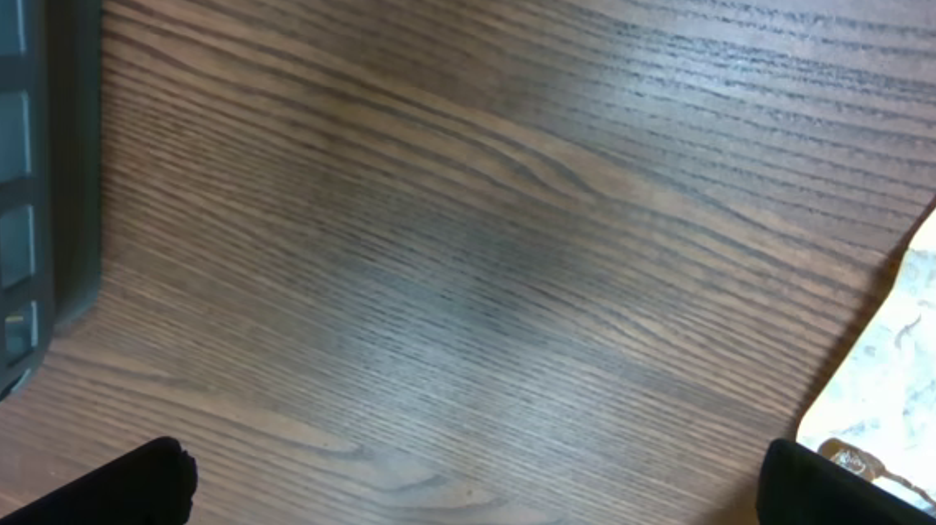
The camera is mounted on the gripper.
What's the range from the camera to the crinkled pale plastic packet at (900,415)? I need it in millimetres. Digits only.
192
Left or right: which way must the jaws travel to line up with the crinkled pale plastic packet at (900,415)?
right
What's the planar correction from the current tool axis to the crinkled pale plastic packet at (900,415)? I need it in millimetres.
right 158, down 57
